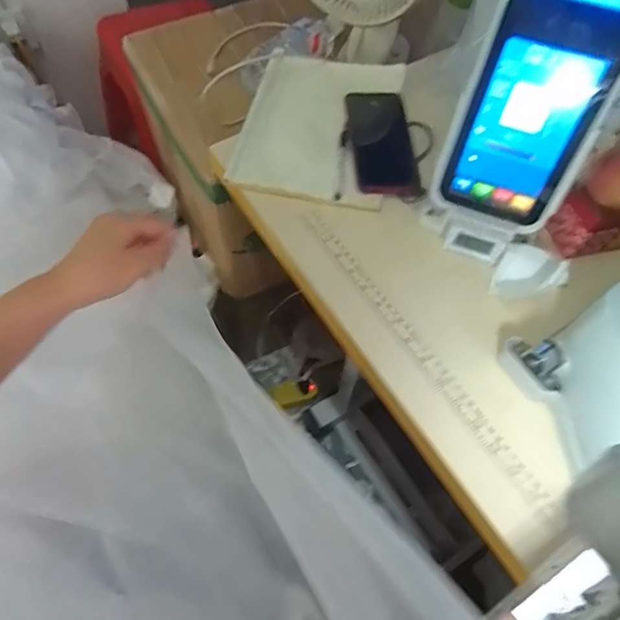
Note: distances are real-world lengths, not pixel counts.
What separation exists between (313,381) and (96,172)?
663 mm

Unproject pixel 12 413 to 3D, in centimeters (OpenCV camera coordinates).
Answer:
(-37.0, 12.8, 60.5)

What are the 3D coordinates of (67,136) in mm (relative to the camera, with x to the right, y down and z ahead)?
(-462, -330, 926)

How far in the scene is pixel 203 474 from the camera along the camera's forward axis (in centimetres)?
49.8

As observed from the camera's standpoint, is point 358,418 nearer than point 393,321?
No

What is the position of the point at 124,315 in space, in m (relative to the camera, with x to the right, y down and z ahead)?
(-0.248, 0.007, 0.650)

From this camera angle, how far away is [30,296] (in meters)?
0.40

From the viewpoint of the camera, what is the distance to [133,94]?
1.27m

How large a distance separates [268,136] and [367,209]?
0.17 m

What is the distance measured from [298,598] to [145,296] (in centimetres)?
41.7

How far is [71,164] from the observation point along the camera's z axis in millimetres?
906

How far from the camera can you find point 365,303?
534 millimetres

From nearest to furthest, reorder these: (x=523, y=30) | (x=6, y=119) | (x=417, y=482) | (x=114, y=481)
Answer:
(x=523, y=30), (x=114, y=481), (x=6, y=119), (x=417, y=482)

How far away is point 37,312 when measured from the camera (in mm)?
400

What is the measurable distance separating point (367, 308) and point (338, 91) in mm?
321

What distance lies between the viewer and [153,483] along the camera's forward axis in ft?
1.64

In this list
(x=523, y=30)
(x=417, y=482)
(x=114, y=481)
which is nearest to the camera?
(x=523, y=30)

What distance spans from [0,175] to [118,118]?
0.58 meters

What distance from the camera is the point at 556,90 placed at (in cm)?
45.0

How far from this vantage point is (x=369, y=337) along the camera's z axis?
0.52 meters

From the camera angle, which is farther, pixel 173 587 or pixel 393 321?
pixel 393 321

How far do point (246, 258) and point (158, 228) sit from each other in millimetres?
480

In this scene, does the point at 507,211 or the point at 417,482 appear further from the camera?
the point at 417,482
